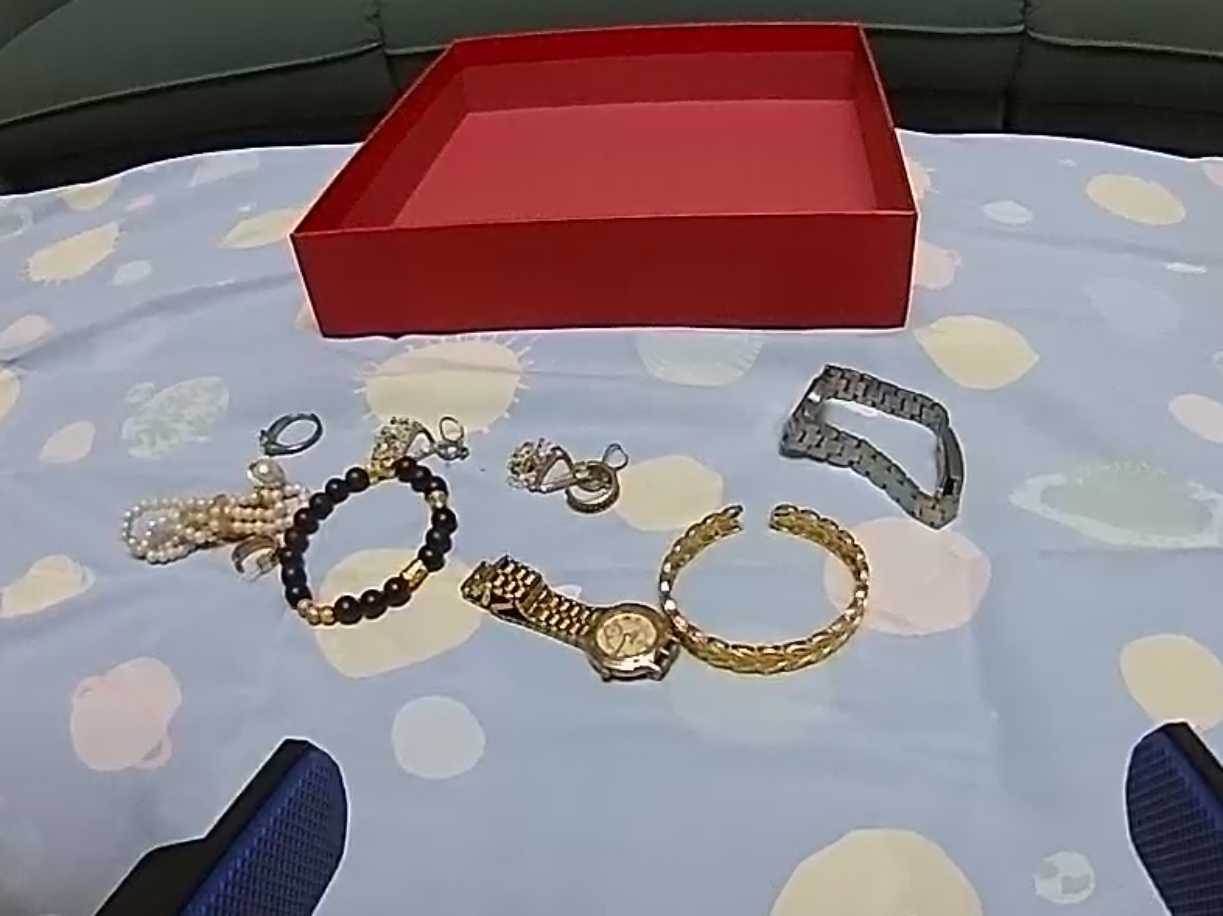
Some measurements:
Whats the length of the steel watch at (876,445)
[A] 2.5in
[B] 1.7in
[A]
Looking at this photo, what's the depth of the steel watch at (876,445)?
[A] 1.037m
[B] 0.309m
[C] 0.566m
[B]
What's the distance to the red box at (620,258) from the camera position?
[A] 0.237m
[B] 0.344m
[B]
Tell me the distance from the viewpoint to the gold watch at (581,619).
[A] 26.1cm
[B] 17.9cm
[A]
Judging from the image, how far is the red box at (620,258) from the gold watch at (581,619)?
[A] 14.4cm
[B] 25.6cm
[A]
